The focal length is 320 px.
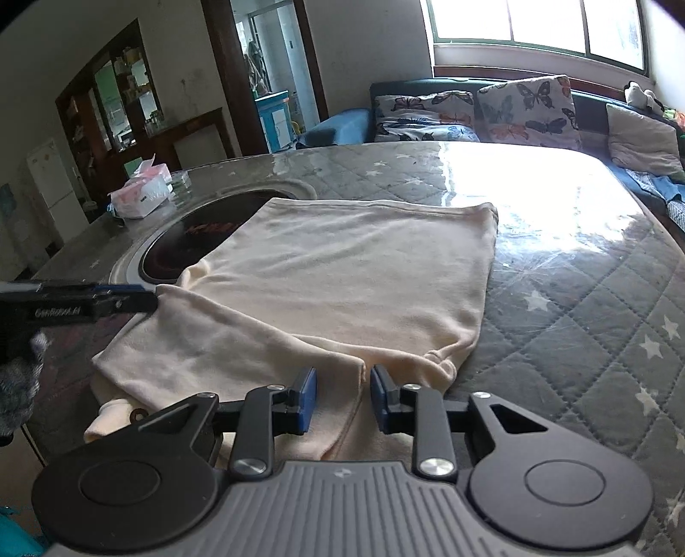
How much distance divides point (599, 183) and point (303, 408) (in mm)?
518

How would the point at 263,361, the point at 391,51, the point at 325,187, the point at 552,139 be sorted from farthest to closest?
the point at 391,51
the point at 552,139
the point at 325,187
the point at 263,361

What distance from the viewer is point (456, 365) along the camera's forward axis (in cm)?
17.2

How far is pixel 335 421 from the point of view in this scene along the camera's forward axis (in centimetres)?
13.8

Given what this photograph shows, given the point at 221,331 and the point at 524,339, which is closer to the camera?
the point at 524,339

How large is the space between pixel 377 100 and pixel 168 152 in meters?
1.889

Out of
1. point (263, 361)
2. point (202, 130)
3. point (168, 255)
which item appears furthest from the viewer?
point (202, 130)

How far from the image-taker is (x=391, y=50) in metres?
1.602

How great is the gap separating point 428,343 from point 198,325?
0.164m

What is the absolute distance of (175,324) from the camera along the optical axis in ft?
0.748

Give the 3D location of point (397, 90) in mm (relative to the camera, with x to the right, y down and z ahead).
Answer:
(344, -1322, 1693)

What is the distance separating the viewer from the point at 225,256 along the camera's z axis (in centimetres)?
32.0

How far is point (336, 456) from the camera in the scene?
131 millimetres

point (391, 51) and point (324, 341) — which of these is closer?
point (324, 341)

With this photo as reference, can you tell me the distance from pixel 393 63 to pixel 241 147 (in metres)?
1.496

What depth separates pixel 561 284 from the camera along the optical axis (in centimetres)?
21.2

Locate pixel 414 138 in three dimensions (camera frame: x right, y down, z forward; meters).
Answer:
(0.384, -0.860, 1.531)

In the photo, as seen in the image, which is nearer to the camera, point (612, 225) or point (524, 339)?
point (524, 339)

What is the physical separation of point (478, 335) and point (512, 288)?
0.198 feet

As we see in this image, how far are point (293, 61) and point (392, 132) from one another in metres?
3.219

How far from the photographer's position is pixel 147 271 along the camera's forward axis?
1.192ft

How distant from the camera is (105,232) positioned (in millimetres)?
555

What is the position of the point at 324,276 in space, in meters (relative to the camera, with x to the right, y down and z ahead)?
(-0.016, -0.017, 0.258)
